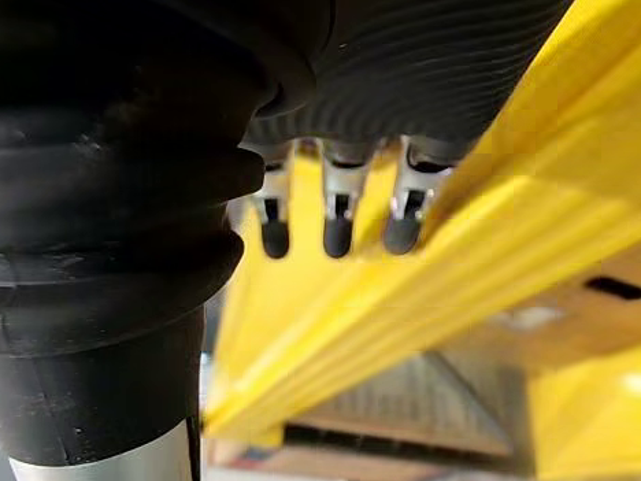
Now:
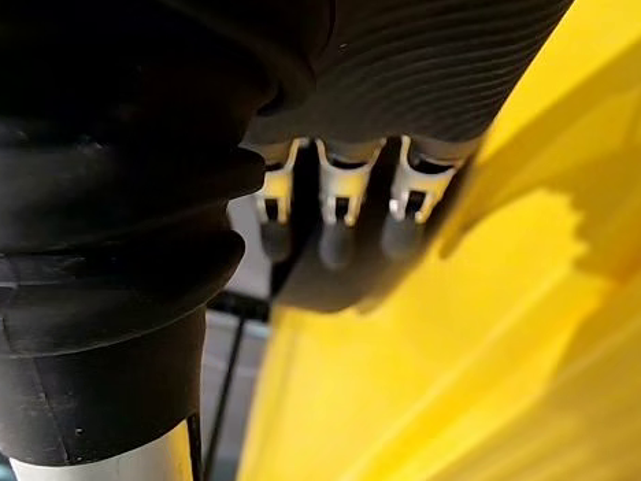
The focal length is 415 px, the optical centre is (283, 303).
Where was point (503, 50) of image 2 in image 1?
on the gripper
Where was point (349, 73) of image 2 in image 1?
on the gripper
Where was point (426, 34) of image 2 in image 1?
on the gripper
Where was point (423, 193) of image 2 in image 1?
on the gripper
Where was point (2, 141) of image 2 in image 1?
on the gripper
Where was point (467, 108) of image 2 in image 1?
on the gripper
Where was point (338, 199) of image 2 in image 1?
on the gripper
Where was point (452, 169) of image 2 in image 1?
on the gripper
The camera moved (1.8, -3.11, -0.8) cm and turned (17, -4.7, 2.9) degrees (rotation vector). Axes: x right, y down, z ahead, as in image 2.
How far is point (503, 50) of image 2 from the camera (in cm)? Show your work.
Same point in image 1: it moves with the camera, so can't triangulate
Estimated depth ≈ 6.7 cm
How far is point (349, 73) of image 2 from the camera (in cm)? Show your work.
Same point in image 1: it moves with the camera, so can't triangulate
Estimated depth ≈ 7.0 cm
